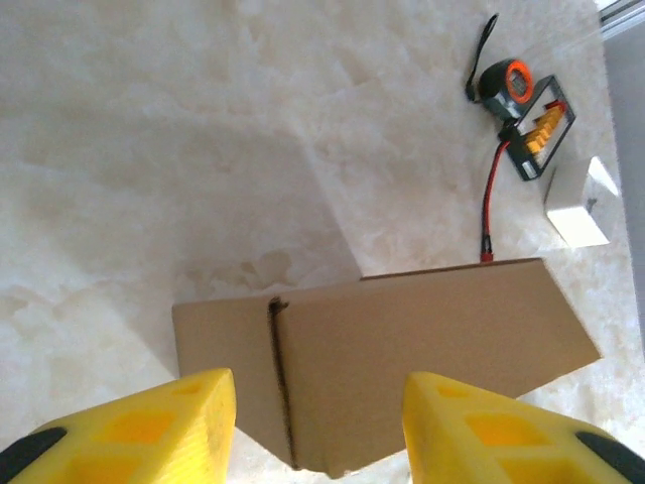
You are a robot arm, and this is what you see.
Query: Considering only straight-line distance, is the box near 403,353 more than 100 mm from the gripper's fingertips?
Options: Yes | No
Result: No
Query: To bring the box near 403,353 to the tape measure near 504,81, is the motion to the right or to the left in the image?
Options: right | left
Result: right
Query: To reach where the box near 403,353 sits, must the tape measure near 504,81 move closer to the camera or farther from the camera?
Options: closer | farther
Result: closer
